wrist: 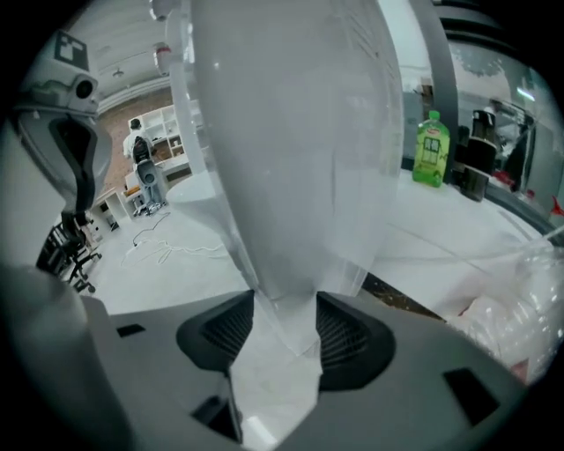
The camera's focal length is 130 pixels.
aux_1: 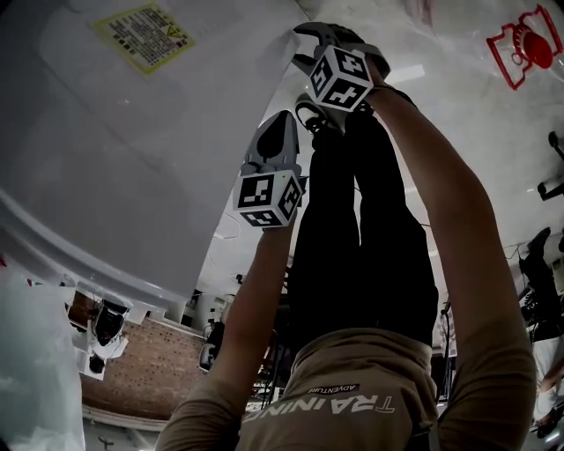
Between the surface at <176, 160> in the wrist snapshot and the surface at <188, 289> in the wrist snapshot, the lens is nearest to the surface at <188, 289> in the wrist snapshot.
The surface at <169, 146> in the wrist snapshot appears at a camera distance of 191.9 cm.
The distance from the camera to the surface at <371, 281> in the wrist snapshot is 40.9 cm.
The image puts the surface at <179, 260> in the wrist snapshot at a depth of 69.4 cm.
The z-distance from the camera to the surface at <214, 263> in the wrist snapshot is 65.2 cm.
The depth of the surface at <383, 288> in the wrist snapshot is 37.6 cm.
